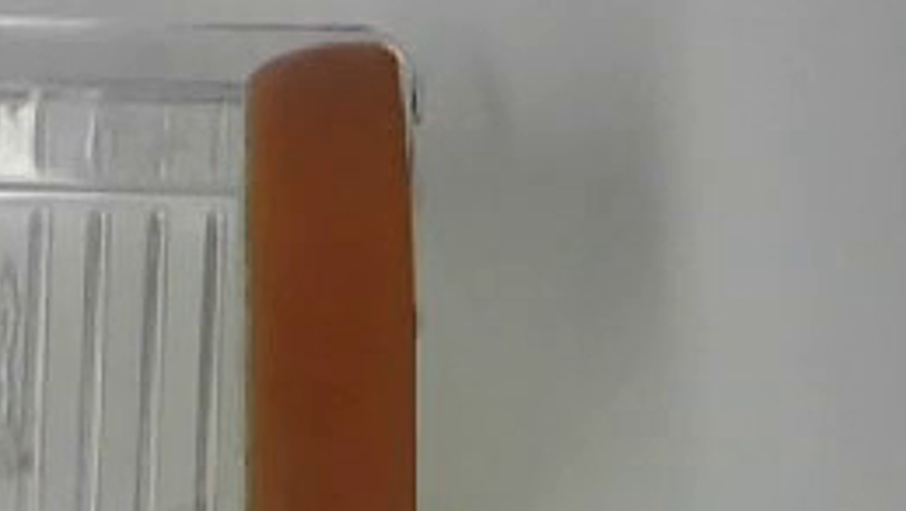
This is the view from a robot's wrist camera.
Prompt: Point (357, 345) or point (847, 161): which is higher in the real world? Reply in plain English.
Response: The one that's higher is point (357, 345).

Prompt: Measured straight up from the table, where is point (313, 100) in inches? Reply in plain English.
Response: Point (313, 100) is 5.0 inches above the table.

